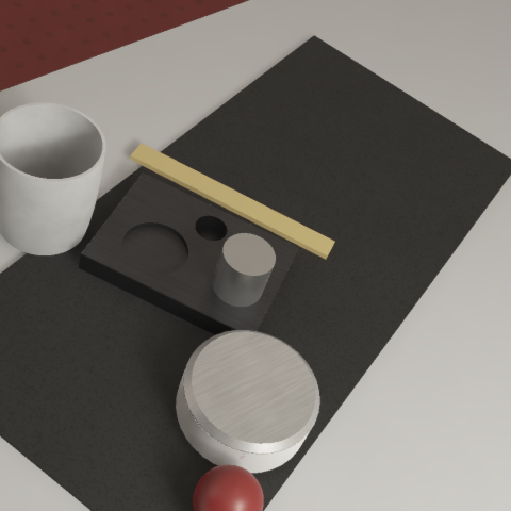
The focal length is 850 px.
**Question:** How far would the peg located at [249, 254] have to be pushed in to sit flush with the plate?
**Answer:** approx. 3.5 cm

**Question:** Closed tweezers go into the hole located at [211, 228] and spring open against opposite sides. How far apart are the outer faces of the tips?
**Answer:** approx. 2.3 cm

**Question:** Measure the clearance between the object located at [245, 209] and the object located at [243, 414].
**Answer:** approx. 11.0 cm

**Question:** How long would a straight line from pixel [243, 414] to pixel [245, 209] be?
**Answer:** approx. 19.6 cm

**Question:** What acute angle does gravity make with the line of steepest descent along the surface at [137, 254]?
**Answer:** approx. 90°

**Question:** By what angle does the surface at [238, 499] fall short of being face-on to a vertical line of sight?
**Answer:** approx. 21°

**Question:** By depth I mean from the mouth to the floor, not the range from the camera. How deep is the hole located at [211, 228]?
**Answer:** approx. 1.2 cm

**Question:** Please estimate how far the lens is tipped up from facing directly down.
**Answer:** approx. 42°

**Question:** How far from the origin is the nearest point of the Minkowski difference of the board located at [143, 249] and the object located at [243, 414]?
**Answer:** approx. 0.5 cm

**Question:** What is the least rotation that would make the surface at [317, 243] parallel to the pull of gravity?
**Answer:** approx. 89°

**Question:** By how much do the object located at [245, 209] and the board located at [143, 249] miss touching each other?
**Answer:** approx. 1.6 cm

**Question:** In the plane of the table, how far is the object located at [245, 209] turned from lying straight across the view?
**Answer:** approx. 24°

